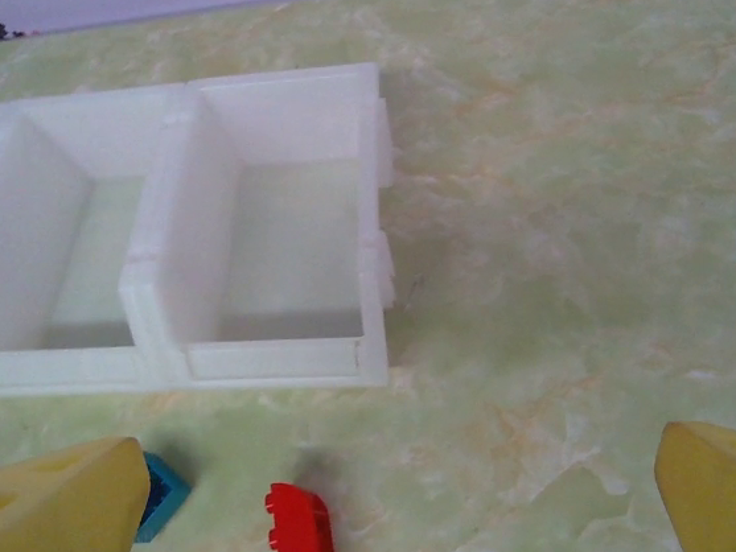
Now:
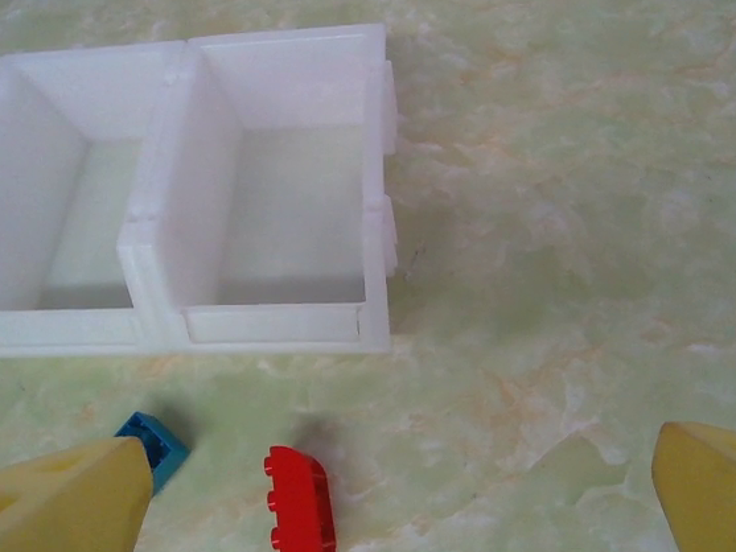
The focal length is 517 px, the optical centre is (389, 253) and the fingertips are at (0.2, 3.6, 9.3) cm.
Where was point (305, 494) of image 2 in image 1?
[307, 531]
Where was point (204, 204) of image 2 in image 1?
[204, 241]
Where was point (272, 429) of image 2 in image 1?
[273, 465]
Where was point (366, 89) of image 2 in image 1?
[361, 126]
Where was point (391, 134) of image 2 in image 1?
[387, 168]
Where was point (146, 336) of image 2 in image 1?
[147, 373]
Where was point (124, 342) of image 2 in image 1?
[126, 380]
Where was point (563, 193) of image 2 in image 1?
[558, 222]
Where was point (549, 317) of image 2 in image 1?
[547, 346]
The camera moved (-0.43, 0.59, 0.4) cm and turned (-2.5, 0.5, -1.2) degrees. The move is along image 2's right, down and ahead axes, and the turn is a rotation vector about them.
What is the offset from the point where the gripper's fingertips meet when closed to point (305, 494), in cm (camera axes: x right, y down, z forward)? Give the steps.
In image 1: (307, 531)
Lens distortion: small
With the camera's turn undone = (307, 531) rotated by (2.5, -0.5, 1.2) degrees = (299, 501)
Shift in y = 501 - 494 = 7 px, too small to triangulate
Depth by eye ≈ 23.6 cm
Right of the camera = (x - centre x) * depth / focal length = (305 - 389) * 23.6 / 517 = -3.8 cm
Down from the camera = (y - centre y) * depth / focal length = (494 - 253) * 23.6 / 517 = 11.0 cm
Offset = (right, down, depth) - fingertips = (-3.8, 11.0, 23.6) - (0.2, 3.6, 9.3) = (-4.0, 7.4, 14.3) cm
Between the fingers? no
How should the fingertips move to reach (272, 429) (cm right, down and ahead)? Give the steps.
In image 1: (273, 465)
Lens distortion: small
With the camera's turn undone = (273, 465) rotated by (2.5, -0.5, 1.2) degrees = (266, 437)
Shift in y = 437 - 429 = 8 px, too small to triangulate
Depth by eye ≈ 28.2 cm
Right of the camera = (x - centre x) * depth / focal length = (272 - 389) * 28.2 / 517 = -6.4 cm
Down from the camera = (y - centre y) * depth / focal length = (429 - 253) * 28.2 / 517 = 9.6 cm
Offset = (right, down, depth) - fingertips = (-6.4, 9.6, 28.2) - (0.2, 3.6, 9.3) = (-6.6, 6.0, 18.9) cm
Between the fingers? no
